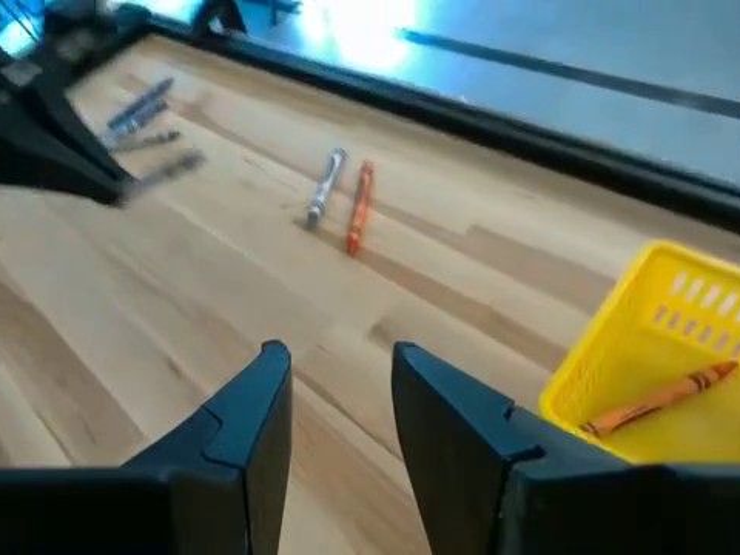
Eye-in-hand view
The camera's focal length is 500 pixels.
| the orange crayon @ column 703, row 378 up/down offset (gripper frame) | 8 cm down |
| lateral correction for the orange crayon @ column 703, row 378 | 19 cm right |
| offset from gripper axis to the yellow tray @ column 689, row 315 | 18 cm right, 5 cm down |
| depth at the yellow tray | 25 cm |
